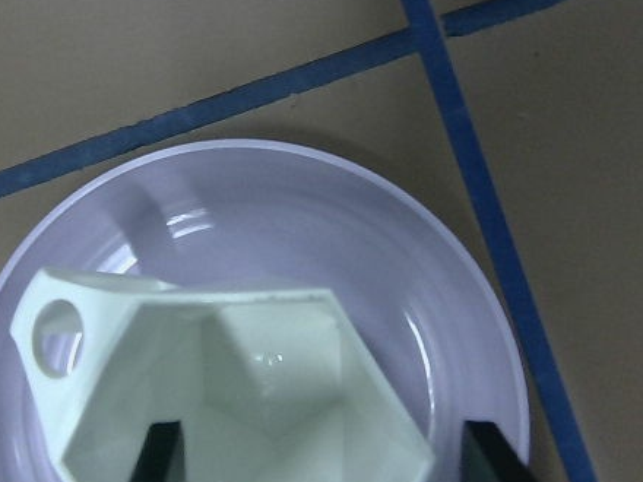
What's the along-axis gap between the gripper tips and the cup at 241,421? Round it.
7 cm
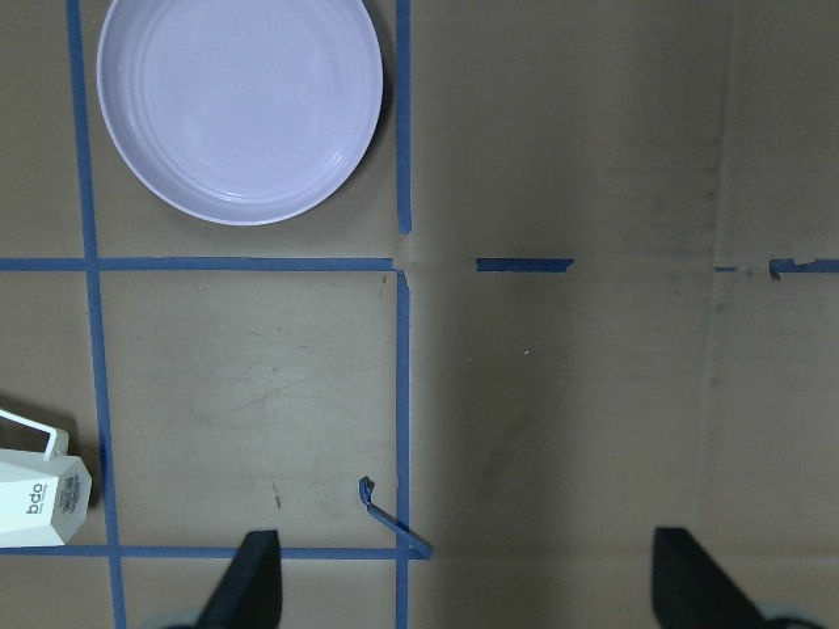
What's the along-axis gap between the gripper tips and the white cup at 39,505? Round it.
26 cm
